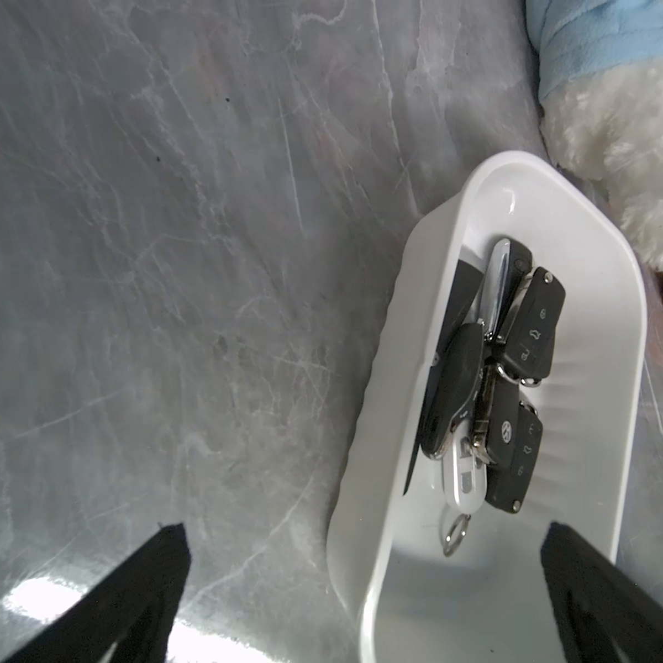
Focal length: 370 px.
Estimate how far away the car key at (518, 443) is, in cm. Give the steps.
Real size ≈ 6.7 cm
Opposite edges: (497, 508), (531, 406)
Apparent size = √((531 - 497)² + (508 - 406)²) = 108 px
Depth = focal length · real size / apparent size = 370 · 6.7 / 108 = 23.0 cm
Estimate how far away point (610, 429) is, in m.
0.23
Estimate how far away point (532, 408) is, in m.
0.26
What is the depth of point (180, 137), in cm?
16.8
